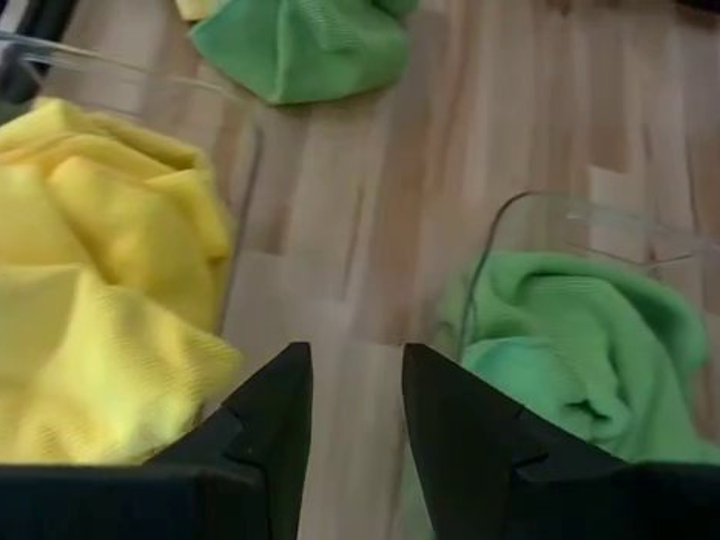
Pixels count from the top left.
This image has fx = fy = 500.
Input: from the fingertips, is the yellow cloth seen at (22, 286) under 0.2 m away
True or false?
Output: true
Input: What's the approach distance from the fingertips to the green towel seen at (309, 51)? Round it.
Output: 0.27 m
Input: You're looking through the wrist camera. How would you move to aim straight at the green towel seen at (309, 51)? Round it.
Output: left 0.02 m, then up 0.09 m
